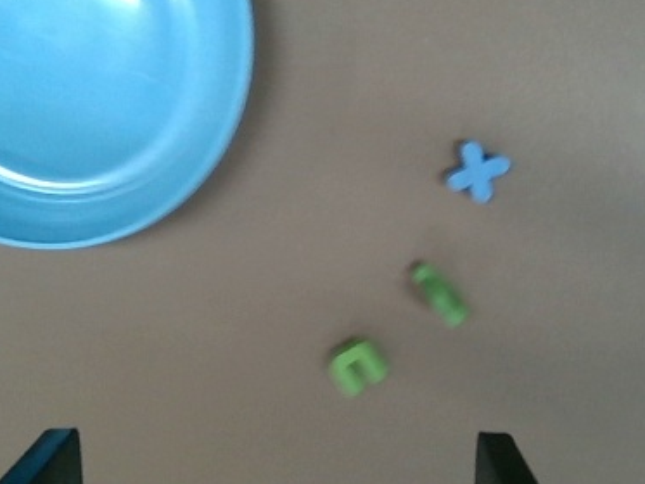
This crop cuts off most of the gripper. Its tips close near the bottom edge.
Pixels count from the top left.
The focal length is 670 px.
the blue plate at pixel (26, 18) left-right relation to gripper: Left.
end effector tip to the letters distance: 0.19 metres.
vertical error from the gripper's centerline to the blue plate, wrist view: Up by 0.14 metres.
